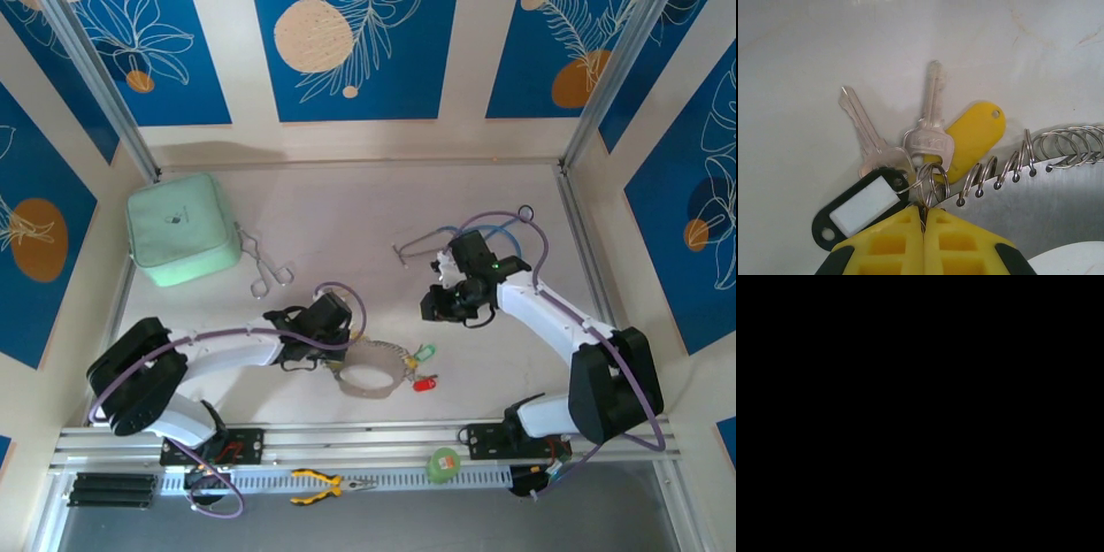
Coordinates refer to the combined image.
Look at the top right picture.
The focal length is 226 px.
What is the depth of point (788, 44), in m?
0.096
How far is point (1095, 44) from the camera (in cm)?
12.8
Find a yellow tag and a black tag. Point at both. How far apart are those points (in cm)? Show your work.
Yellow tag: pixel (975, 134), depth ≈ 11.3 cm
Black tag: pixel (861, 207), depth ≈ 10.3 cm
Offset in the image plane ≈ 6.4 cm
Depth offset = 11.3 - 10.3 = 1.0 cm
Straight-line distance = sqrt(offset in the image plane^2 + depth offset^2) = sqrt(6.4^2 + 1.0^2) = 6.5 cm
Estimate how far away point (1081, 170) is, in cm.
12.5
